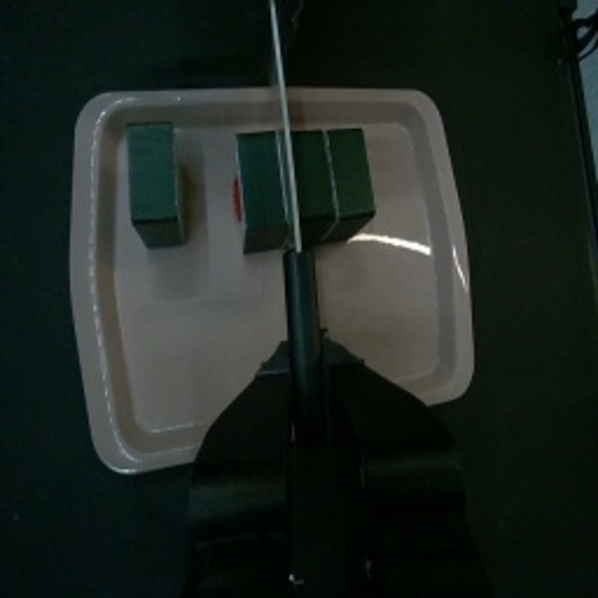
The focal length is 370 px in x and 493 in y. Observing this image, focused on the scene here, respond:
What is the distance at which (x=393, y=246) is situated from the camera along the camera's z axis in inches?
7.67

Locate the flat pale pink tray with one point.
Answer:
[103,351]

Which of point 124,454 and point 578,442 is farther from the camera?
point 578,442

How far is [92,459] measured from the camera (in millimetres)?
155

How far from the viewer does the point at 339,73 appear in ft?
0.652

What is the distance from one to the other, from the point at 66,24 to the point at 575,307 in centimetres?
29.9

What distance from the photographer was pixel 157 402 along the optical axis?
160mm

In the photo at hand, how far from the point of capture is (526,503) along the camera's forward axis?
20.1cm

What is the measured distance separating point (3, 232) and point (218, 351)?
0.324ft

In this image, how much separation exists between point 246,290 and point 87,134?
87 mm

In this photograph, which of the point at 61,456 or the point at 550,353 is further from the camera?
the point at 550,353

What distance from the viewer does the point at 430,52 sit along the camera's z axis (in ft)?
0.705

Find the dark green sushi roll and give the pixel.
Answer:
(304,188)

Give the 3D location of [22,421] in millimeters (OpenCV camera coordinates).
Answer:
(-116, 37, 151)

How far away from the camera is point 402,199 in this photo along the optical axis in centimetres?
19.9

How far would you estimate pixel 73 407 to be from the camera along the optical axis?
0.509 ft

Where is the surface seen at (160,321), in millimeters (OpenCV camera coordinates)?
(-63, 7, 164)

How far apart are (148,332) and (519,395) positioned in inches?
7.85
